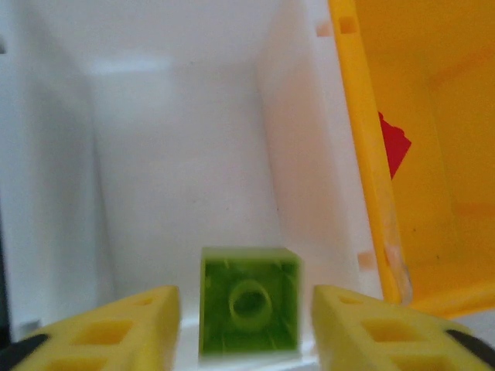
With the camera held level facing south, which way from centre lies the orange bin at 433,100, east or west?
(A) west (B) east
(A) west
To centre the orange bin at 433,100 in the shot, which way should the camera pan, left or right?
(A) right (B) left
(A) right
